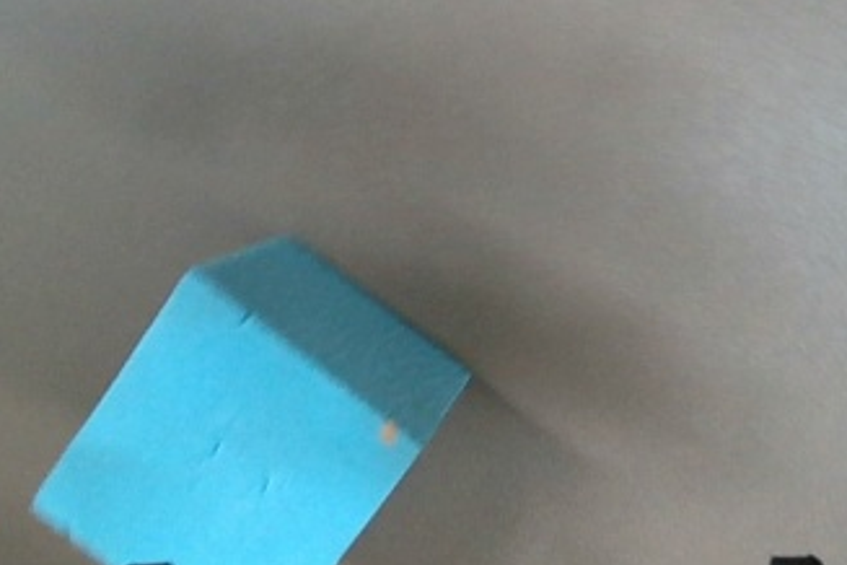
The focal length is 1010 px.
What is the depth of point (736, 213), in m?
0.239
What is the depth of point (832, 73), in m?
0.234
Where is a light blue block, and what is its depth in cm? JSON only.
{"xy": [273, 403], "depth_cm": 19.6}
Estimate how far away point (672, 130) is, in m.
0.238
